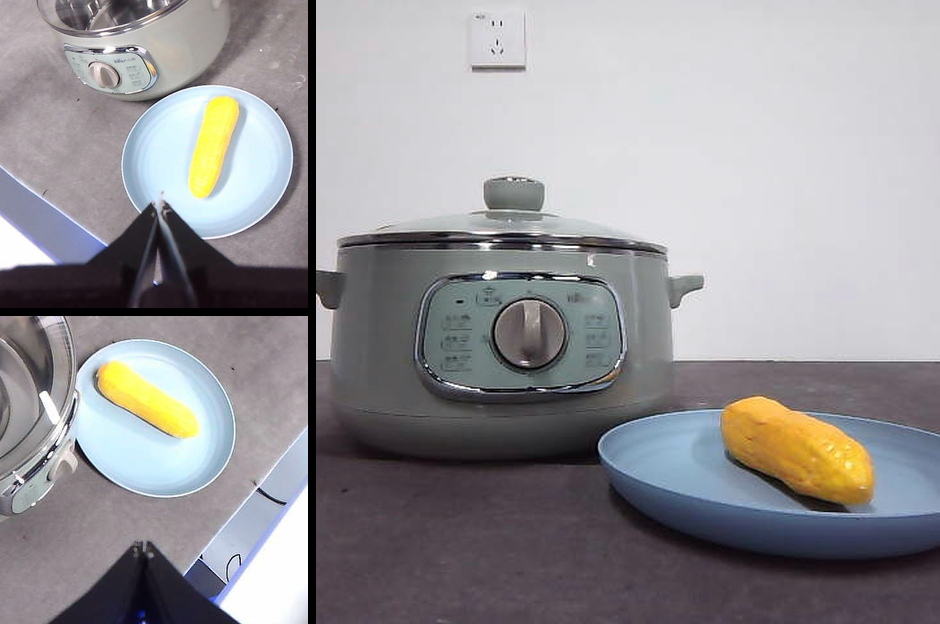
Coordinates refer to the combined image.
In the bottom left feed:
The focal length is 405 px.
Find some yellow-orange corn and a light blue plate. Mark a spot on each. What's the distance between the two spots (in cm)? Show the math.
Yellow-orange corn: pixel (145, 400), depth ≈ 45.6 cm
Light blue plate: pixel (199, 459), depth ≈ 48.1 cm
Gap in the image plane ≈ 9.2 cm
Depth gap = 48.1 − 45.6 = 2.5 cm
Total distance = √(gap in the image plane² + depth gap²) = √(9.2² + 2.5²) = 9.5 cm
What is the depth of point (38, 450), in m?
0.30
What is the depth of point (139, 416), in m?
0.48
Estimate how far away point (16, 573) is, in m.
0.40
